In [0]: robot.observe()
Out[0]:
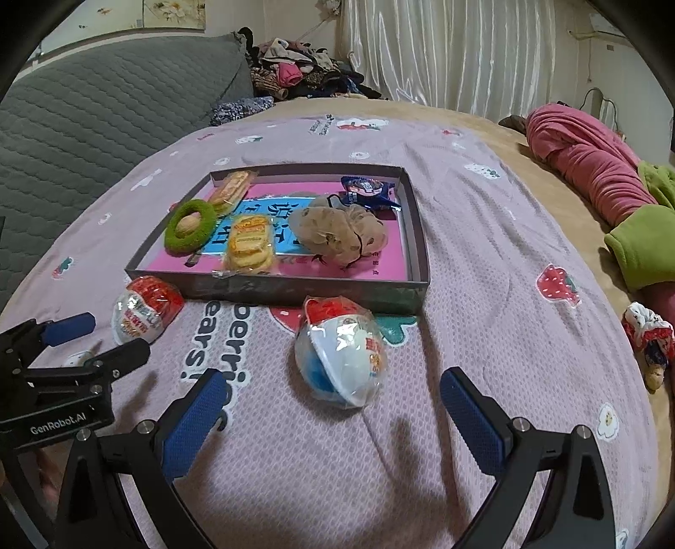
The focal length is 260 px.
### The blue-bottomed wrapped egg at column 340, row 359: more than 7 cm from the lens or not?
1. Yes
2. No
1.

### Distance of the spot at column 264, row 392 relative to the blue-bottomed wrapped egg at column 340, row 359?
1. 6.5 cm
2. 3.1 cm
1.

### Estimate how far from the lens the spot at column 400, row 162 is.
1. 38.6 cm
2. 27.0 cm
1.

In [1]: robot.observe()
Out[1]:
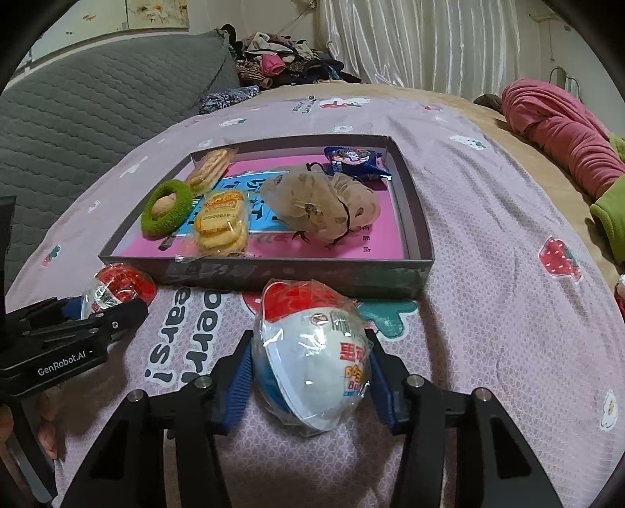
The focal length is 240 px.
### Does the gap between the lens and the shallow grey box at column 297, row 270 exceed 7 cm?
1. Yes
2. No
1.

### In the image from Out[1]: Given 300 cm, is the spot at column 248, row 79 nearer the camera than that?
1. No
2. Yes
2.

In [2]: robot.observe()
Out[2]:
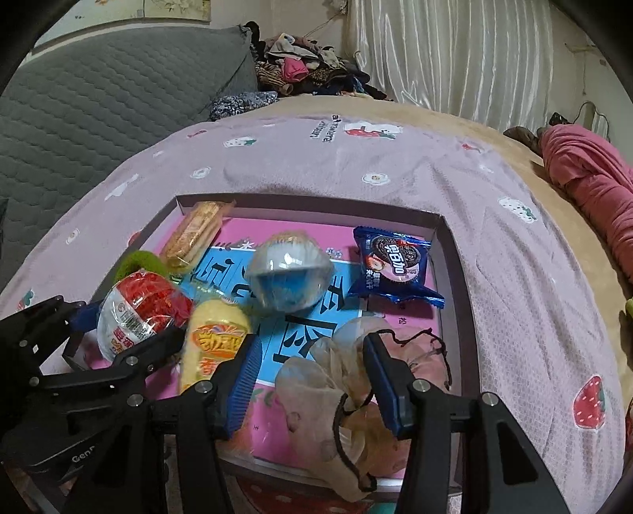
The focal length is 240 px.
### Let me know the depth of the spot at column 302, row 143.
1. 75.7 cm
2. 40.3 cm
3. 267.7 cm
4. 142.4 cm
2.

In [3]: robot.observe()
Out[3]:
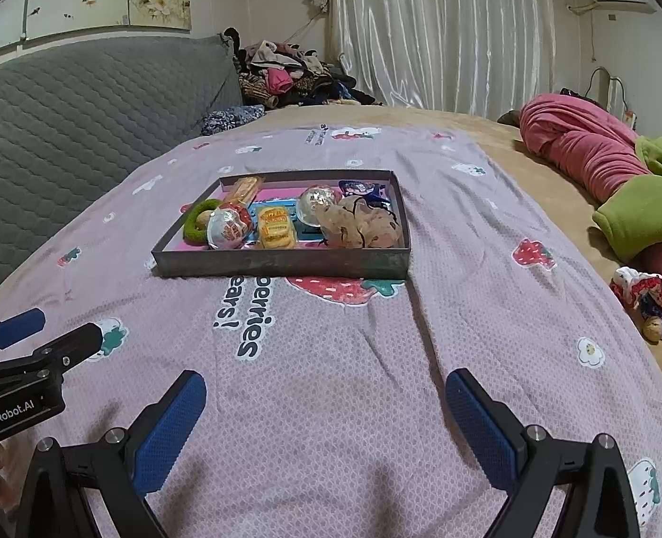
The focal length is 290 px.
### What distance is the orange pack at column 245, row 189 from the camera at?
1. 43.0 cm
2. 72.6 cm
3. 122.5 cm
1.

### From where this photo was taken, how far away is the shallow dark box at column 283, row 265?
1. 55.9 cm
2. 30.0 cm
2.

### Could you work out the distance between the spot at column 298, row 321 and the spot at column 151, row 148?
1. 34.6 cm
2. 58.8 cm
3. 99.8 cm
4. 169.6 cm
3.

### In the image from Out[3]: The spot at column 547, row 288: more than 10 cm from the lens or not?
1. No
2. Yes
2.

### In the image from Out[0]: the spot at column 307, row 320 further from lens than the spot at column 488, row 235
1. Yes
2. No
2.

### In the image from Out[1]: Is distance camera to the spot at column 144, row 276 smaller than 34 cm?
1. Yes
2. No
1.

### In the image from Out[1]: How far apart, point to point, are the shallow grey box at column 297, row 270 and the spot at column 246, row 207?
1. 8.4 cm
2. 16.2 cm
1.

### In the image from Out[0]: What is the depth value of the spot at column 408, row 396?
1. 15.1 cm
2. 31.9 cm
1.

